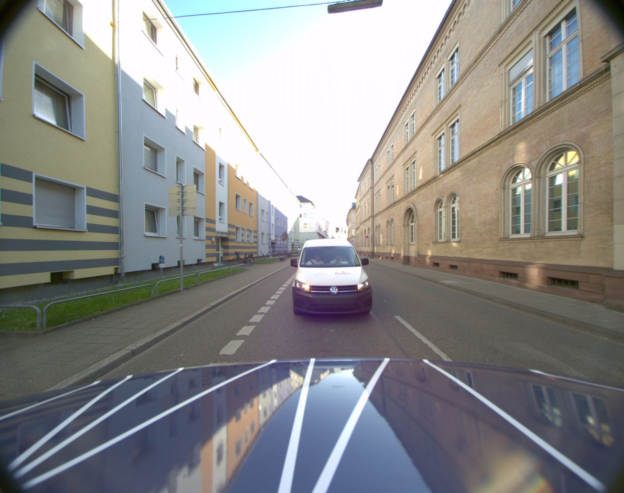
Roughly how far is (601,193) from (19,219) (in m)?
14.3

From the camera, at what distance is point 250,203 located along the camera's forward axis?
22.1m

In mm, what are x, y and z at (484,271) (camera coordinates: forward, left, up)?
(9587, -7476, -985)

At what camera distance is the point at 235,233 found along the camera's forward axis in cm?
1816

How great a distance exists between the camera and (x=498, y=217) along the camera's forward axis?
886 cm

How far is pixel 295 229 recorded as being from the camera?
151 feet

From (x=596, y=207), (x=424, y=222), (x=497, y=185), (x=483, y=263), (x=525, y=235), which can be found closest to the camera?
(x=596, y=207)

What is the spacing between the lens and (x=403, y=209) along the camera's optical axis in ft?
64.6

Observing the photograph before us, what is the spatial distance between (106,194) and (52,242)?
7.33 feet

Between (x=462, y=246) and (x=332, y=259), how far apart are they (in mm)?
8374

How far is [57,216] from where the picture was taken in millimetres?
6185

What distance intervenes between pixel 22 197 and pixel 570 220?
1485 centimetres

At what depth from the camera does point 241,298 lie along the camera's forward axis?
24.6ft

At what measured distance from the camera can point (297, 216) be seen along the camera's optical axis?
159 feet

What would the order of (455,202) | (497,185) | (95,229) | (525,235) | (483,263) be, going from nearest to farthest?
(95,229) < (525,235) < (497,185) < (483,263) < (455,202)

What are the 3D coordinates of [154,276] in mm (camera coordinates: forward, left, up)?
(9651, 7010, -1211)

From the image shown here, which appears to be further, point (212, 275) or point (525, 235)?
point (212, 275)

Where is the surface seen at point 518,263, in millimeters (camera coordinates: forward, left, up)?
(7975, -7457, -530)

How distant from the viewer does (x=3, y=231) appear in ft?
16.1

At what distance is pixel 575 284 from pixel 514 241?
8.51ft

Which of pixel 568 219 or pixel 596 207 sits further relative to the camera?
pixel 568 219

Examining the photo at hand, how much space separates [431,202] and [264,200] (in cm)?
1845

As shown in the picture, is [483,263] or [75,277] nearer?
[75,277]
